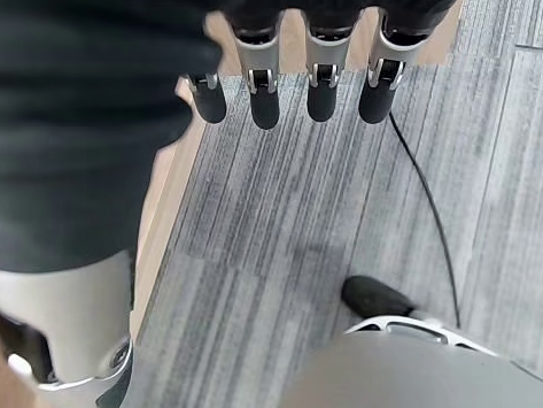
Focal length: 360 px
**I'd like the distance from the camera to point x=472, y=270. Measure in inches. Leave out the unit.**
21.7

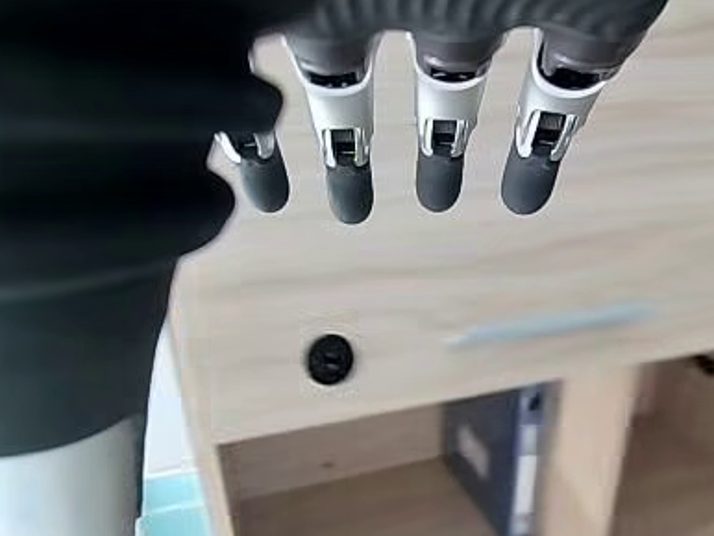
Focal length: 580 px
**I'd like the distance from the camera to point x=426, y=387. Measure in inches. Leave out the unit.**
17.2

